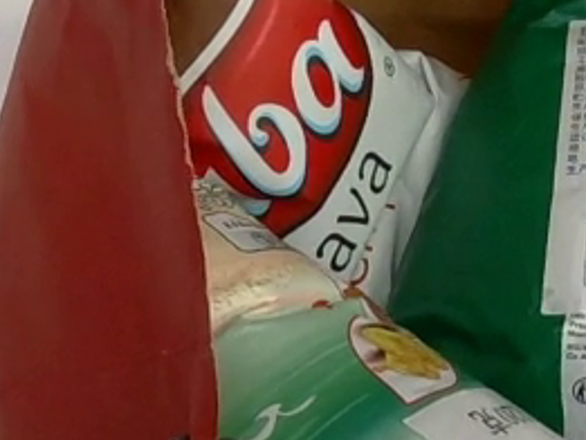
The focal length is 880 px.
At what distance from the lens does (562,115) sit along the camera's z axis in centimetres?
23.7

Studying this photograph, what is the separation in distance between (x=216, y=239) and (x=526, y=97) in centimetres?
9.9

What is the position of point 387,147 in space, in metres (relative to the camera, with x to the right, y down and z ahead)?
(0.027, -0.020, 0.253)

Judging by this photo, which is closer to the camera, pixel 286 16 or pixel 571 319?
pixel 571 319

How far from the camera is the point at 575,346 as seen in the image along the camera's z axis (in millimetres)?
205

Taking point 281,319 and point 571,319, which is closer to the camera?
point 281,319

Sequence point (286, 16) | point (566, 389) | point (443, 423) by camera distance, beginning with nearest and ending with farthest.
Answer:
point (443, 423) → point (566, 389) → point (286, 16)

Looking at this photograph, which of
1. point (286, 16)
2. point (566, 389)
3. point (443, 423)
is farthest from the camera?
point (286, 16)

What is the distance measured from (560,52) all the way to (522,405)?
0.329 feet

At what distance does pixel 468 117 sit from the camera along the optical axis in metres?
0.257

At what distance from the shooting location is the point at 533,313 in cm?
21.3

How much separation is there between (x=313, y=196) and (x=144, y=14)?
93 millimetres

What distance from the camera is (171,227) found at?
150 mm

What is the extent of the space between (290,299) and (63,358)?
50mm

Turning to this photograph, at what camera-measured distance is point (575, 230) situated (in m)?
0.219

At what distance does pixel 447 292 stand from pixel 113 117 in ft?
0.352

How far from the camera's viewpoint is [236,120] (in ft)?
0.738

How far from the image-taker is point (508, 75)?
0.252 metres

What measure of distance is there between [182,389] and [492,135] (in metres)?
0.134

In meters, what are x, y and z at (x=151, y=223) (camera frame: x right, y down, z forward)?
(-0.025, 0.001, 0.154)

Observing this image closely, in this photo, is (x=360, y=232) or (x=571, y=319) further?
(x=360, y=232)

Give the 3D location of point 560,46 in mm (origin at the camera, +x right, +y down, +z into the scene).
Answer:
(73, -47, 248)

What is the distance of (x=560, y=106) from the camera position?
23.9 centimetres
